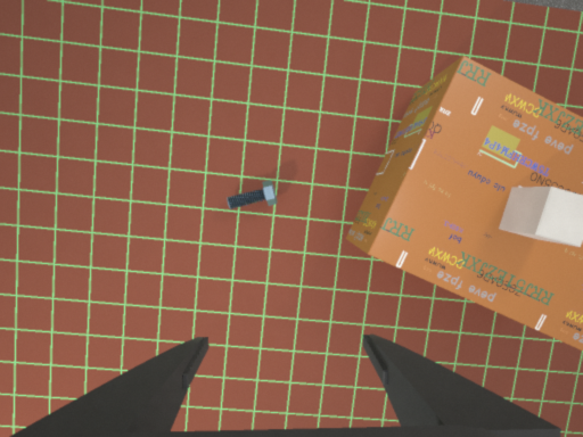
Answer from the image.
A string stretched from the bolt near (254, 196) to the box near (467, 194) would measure 0.213m.
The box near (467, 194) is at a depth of 0.256m.
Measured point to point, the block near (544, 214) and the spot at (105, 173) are 0.433m apart.
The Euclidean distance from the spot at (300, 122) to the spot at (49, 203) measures 0.309m.
